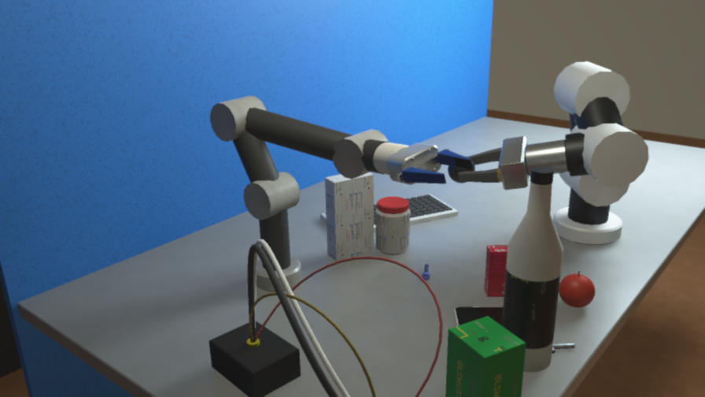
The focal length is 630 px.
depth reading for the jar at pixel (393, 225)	1.3m
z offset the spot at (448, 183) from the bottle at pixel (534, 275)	0.8m
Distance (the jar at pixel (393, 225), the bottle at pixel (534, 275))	0.4m
